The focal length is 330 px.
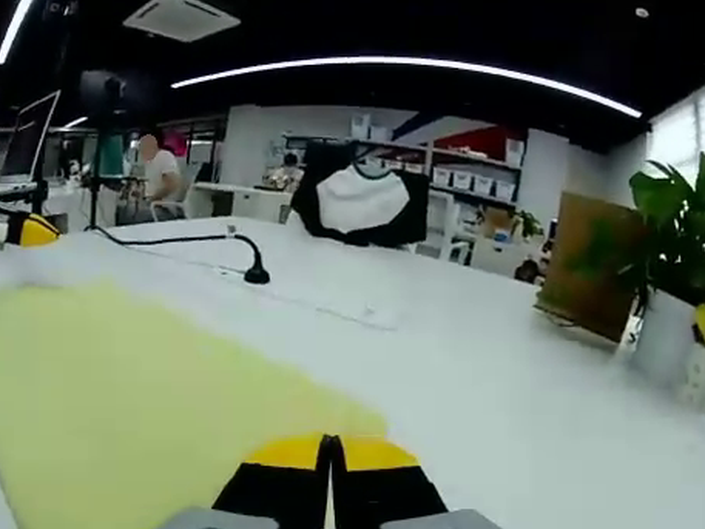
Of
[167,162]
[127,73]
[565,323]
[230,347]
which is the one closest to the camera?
[230,347]

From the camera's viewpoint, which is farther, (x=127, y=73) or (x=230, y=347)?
(x=127, y=73)

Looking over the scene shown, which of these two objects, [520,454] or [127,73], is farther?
[127,73]

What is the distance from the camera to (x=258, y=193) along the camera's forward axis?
342.9cm

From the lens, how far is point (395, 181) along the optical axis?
1.071 metres

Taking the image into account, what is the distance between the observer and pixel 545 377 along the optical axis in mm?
305

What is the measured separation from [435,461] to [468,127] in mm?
5401

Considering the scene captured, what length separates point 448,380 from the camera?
0.909 ft

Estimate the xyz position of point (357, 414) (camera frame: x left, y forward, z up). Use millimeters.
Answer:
(-4, 210, -104)

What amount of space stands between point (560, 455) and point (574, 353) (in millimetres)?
265

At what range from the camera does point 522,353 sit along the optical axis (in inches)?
14.22

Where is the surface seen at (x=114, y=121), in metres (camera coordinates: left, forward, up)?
(1.438, 1.473, 0.926)

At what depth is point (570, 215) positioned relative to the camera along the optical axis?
0.555 meters

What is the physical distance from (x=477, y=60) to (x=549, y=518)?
3963 millimetres

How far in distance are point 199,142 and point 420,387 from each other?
690.5 cm

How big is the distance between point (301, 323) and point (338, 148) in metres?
3.712

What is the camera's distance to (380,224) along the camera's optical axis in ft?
3.346

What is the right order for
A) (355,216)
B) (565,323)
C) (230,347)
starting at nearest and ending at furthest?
1. (230,347)
2. (565,323)
3. (355,216)

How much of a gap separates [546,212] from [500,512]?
5.023m

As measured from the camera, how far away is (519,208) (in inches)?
170.49

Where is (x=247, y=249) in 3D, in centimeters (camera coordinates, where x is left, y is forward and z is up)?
(21.7, 65.4, 3.4)

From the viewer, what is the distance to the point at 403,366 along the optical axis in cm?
29.1
